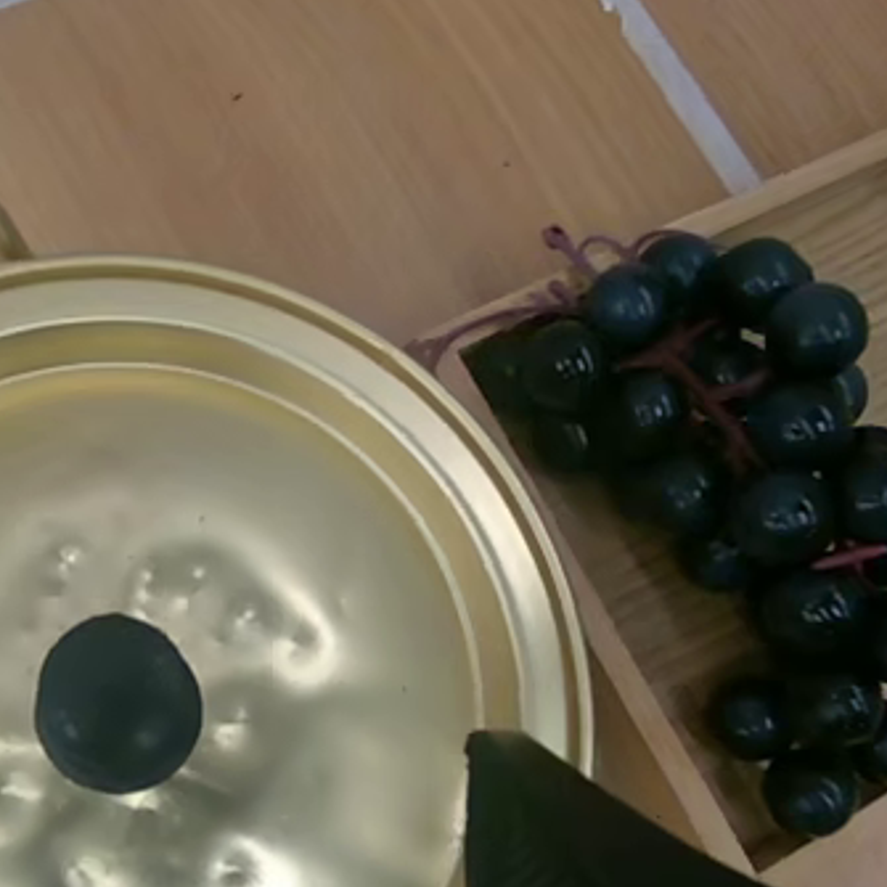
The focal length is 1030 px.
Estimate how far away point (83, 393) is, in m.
0.200
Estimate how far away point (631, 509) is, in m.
0.251
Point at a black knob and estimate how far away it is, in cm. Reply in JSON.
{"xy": [120, 702], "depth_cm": 15.5}
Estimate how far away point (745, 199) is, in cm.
28.4
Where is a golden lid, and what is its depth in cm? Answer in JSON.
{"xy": [303, 514], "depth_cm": 19.8}
